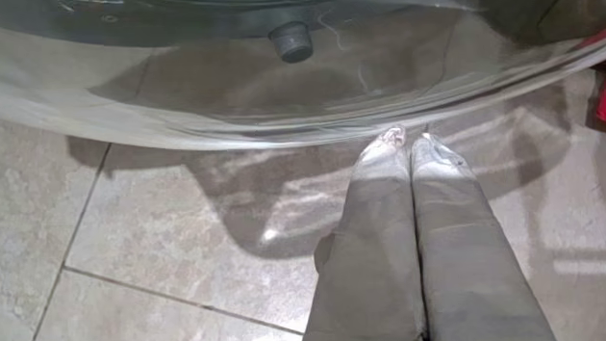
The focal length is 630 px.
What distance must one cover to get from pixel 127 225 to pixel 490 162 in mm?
413

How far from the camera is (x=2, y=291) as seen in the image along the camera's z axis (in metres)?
0.68

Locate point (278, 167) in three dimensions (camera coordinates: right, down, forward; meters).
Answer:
(-0.026, -0.004, 0.709)

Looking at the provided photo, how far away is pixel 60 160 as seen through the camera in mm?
717

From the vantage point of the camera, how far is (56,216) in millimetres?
699

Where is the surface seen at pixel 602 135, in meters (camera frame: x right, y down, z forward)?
(0.353, -0.042, 0.706)

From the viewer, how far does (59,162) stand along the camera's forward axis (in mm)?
717

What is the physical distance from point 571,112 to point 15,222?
0.64 m

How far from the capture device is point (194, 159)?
71.1cm

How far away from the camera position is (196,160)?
0.71 meters

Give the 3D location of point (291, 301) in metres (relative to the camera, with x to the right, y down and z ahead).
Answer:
(-0.011, 0.140, 0.668)

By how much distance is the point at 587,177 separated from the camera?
692 millimetres

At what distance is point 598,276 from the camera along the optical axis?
657 mm

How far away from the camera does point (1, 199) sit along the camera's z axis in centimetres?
70.5

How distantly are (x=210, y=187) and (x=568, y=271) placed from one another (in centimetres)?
40.9

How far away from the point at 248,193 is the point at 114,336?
0.21 m
